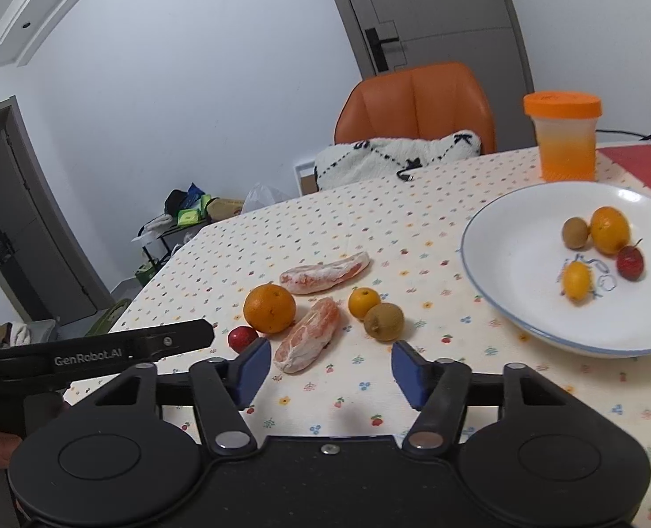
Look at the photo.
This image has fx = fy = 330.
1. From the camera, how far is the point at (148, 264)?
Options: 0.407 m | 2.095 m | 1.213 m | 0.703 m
2.095 m
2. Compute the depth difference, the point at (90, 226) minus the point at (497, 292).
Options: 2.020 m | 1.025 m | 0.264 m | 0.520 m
2.020 m
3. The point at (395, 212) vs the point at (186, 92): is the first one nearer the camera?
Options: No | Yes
Yes
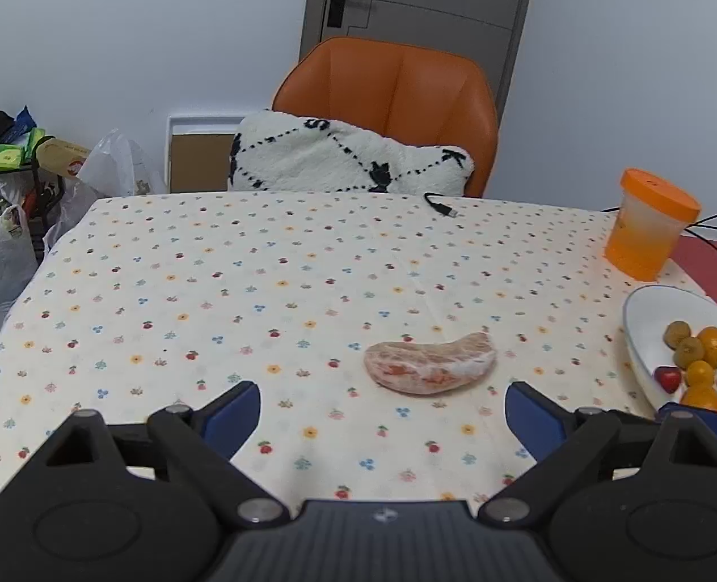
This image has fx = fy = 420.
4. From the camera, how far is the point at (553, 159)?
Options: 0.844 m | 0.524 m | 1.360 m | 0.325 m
1.360 m
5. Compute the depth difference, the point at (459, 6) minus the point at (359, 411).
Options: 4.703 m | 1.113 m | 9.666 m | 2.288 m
1.113 m
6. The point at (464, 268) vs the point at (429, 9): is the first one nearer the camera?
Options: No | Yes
Yes
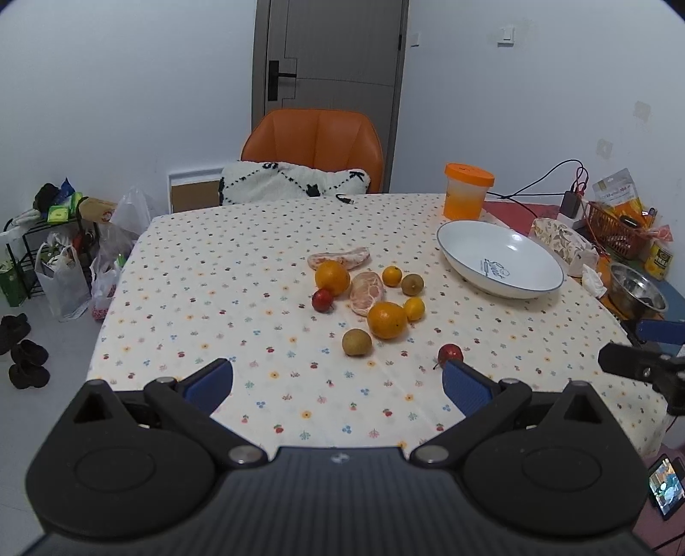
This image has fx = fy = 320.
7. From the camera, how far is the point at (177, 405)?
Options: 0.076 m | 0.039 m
0.076 m
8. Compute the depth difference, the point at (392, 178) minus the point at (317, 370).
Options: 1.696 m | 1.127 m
1.696 m
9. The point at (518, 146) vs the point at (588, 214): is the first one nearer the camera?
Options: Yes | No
No
